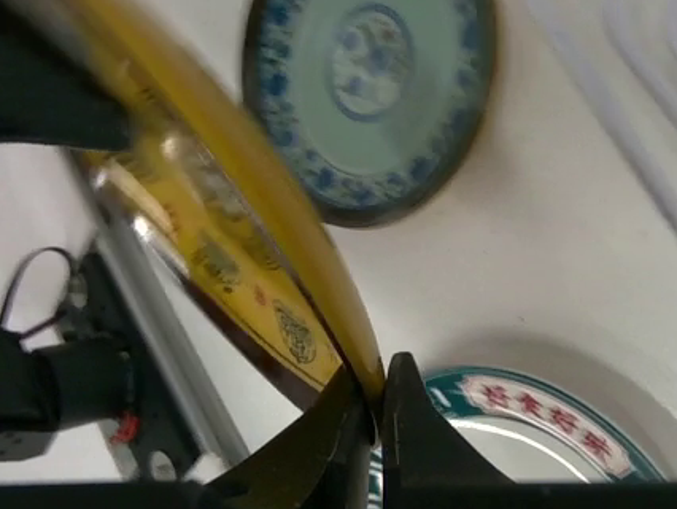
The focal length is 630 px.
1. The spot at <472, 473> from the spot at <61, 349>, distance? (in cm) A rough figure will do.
44 cm
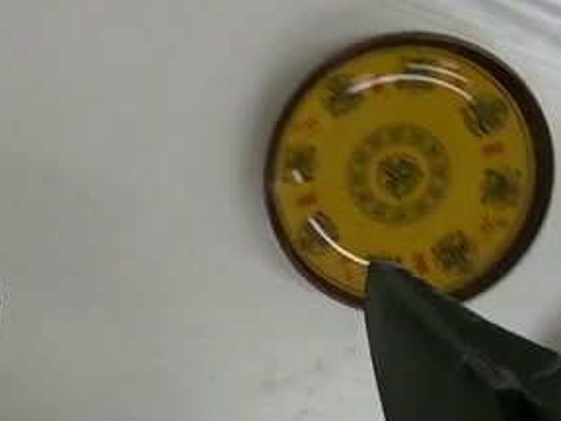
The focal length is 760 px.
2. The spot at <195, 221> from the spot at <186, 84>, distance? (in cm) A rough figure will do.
8 cm
